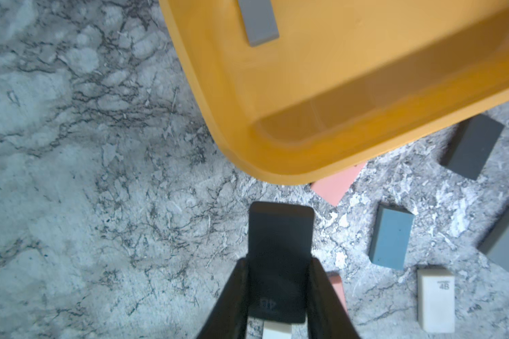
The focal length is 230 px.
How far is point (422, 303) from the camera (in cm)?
18.2
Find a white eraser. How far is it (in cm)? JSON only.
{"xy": [435, 280], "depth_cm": 17.8}
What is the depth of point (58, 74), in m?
0.21
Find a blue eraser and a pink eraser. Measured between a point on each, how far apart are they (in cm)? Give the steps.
Blue eraser: pixel (392, 227), depth ≈ 17.9 cm
Pink eraser: pixel (331, 186), depth ≈ 18.1 cm
Offset in the image plane ≈ 5.6 cm
Depth offset = 18.1 - 17.9 = 0.2 cm
Straight-line distance = sqrt(offset in the image plane^2 + depth offset^2) = sqrt(5.6^2 + 0.2^2) = 5.6 cm
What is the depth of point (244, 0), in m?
0.17
